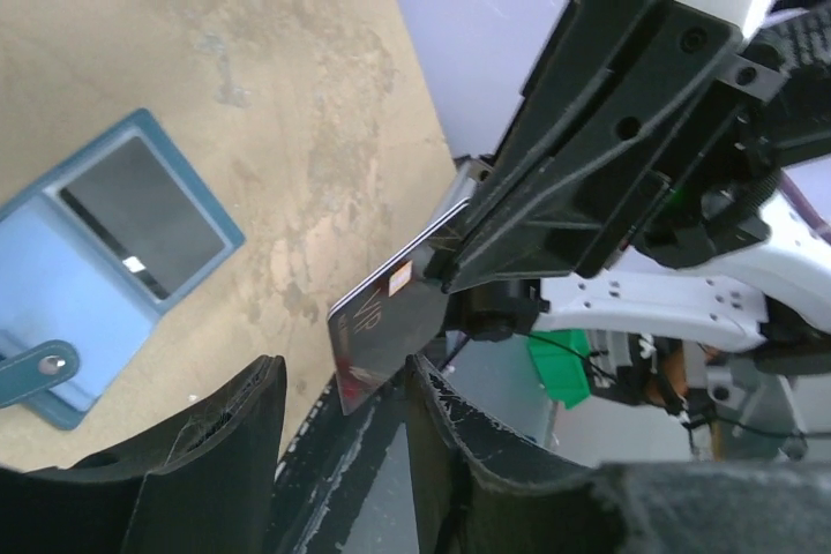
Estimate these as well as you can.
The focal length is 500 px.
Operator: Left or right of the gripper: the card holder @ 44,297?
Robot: left
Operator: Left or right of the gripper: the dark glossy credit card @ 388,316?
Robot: right
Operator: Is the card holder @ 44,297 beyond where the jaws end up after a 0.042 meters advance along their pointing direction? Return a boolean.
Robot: true
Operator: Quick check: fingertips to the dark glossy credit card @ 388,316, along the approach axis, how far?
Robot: approximately 14 millimeters
